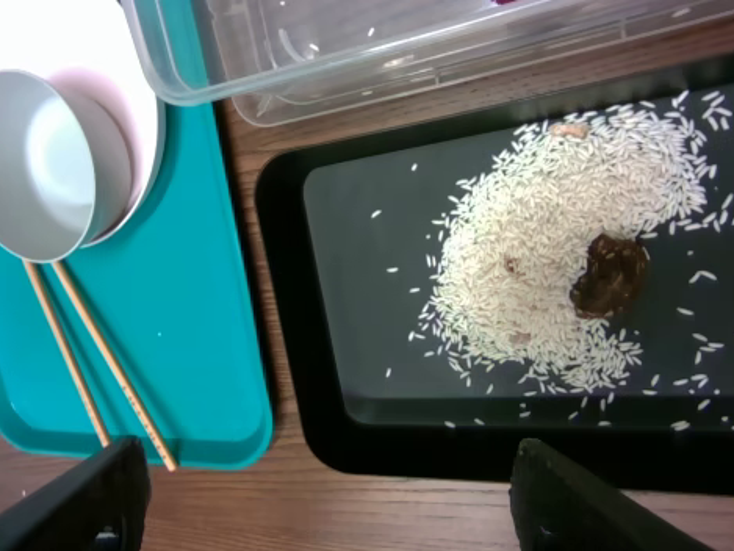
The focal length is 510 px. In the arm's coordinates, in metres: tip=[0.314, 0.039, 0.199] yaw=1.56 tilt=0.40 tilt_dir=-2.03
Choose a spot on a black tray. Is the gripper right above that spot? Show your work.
Black tray: pixel (705, 460)
Going straight down, the gripper lands at: (461, 254)
Error right in the picture ≈ 0.128 m
Error up in the picture ≈ -0.092 m
Picture right, in the arm's axes = (cos(yaw), sin(yaw)) = (cos(1.56), sin(1.56)) = (0.011, 1.000)
Picture up, in the arm's axes = (-sin(yaw), cos(yaw)) = (-1.000, 0.011)
Move = error right * picture right + error up * picture up = 0.128 * (0.011, 1.000) + (-0.092) * (-1.000, 0.011) = (0.093, 0.127) m
New position = tip + move = (0.314, 0.039) + (0.093, 0.127) = (0.407, 0.166) m
Distance to move = sqrt(0.093^2 + 0.127^2) = 0.157 m
Lined up (within 0.02 m)? 0.157 >= 0.02, so no
